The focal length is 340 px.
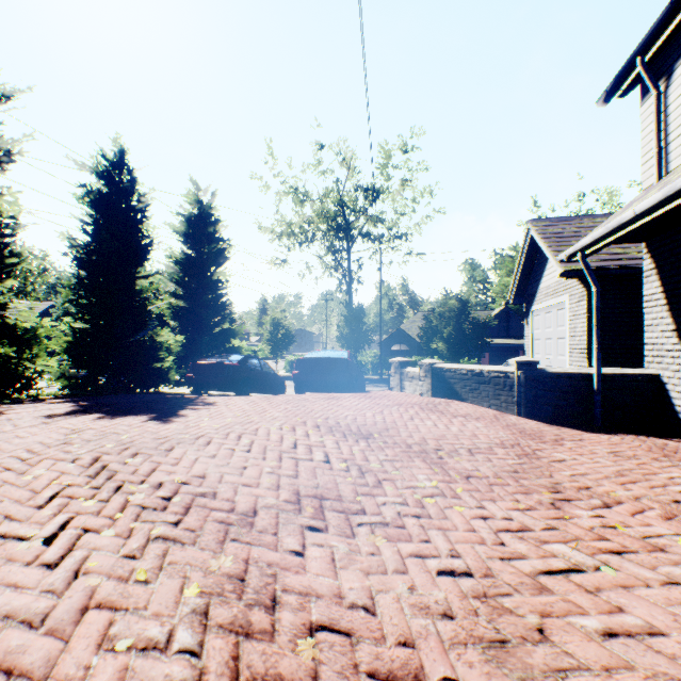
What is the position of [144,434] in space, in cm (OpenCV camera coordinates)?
(-284, 136, 495)

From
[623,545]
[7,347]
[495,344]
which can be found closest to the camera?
[623,545]

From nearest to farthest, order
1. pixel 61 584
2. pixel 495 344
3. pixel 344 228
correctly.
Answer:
pixel 61 584 → pixel 344 228 → pixel 495 344

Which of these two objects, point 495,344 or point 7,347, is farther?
point 495,344

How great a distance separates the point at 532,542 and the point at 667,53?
8.54m

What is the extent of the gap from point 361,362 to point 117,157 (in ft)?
84.5

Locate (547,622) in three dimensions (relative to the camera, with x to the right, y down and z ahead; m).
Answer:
(1.12, 1.53, 1.84)

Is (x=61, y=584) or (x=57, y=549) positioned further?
(x=57, y=549)

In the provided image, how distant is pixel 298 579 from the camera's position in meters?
2.10

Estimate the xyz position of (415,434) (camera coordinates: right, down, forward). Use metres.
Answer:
(1.14, 1.44, 5.22)

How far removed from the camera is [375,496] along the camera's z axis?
3198mm

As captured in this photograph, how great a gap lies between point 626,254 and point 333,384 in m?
8.59

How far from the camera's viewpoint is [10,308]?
9.79m

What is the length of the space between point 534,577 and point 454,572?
511 millimetres

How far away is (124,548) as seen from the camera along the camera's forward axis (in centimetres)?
235

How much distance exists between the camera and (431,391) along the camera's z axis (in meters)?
8.37

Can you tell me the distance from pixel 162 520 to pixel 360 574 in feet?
5.35

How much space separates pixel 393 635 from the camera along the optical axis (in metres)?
1.73

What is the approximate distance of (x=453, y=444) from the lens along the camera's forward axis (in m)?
4.80

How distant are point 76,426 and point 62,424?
39 cm

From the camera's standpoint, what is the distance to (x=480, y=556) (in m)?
2.39

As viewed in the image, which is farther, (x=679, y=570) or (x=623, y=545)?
(x=623, y=545)

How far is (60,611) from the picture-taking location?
5.95ft
